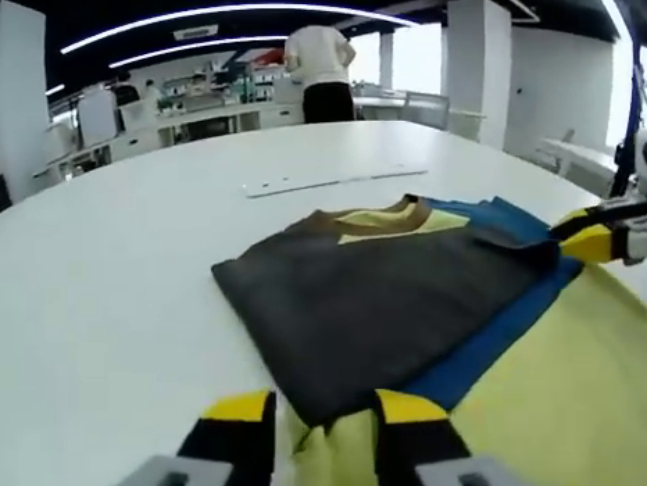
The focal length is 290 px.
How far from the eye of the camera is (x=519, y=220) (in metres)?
0.29

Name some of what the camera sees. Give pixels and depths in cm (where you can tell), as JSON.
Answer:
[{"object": "blue template", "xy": [507, 327], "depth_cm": 16.4}, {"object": "round white table", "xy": [43, 307]}, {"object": "person", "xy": [318, 71], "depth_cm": 193.6}, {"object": "garment", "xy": [376, 292], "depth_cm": 19.4}, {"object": "pale yellow sheet", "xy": [585, 417]}, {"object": "thin white strip", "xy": [336, 181], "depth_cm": 41.3}]

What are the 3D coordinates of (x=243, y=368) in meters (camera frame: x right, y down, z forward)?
(-0.045, 0.070, 0.149)

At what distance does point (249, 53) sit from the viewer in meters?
5.35

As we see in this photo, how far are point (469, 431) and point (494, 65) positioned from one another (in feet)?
15.89

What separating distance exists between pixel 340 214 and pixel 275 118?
2.13 metres

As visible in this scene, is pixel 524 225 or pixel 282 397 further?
pixel 524 225

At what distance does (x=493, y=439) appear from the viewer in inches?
3.98

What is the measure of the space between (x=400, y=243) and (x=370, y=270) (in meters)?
0.05

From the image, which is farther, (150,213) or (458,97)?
(458,97)

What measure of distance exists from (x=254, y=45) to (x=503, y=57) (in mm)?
4963

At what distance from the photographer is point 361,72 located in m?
5.74

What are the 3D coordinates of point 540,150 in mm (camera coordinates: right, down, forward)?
(2154, -979, 2221)

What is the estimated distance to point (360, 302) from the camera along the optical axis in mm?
187

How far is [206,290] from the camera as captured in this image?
0.686 ft

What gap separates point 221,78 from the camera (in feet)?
16.55

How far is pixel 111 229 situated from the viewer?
313mm

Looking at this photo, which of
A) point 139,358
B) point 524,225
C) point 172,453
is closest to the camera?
point 172,453
